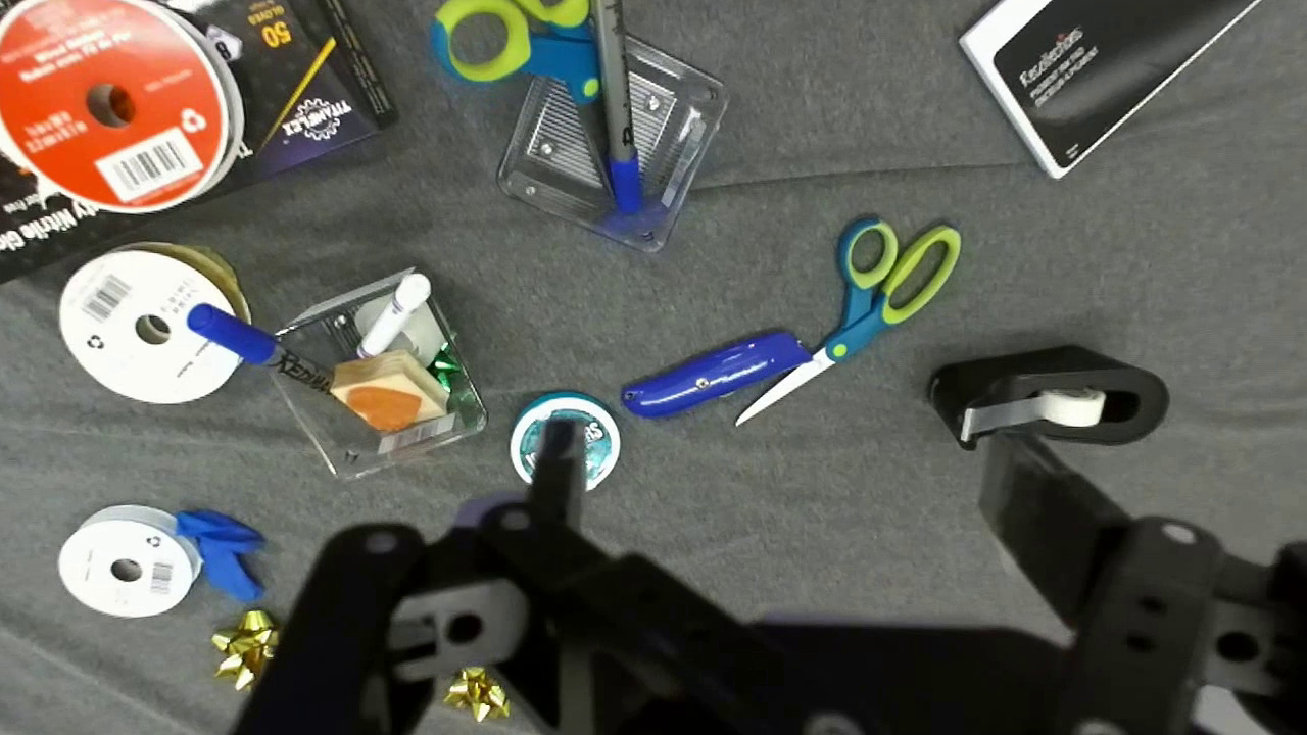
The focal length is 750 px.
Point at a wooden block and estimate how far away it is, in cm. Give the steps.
Position in the image: (383, 386)
Edge pixels: (344, 403), (436, 380)
Span in pixels = √((436 − 344)² + (403 − 380)²) = 95 px
Real span ≈ 5.5 cm
Depth = focal length × real span / span in pixels = 750 × 5.5 / 95 = 43.4 cm
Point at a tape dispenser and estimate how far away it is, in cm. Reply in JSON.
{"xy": [1059, 391], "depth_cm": 54.4}
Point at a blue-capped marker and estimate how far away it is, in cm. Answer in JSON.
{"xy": [210, 323], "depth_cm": 36.5}
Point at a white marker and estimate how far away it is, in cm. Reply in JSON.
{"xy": [415, 287], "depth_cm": 39.7}
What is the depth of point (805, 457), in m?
0.597
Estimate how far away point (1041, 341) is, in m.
0.591
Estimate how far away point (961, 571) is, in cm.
67.5
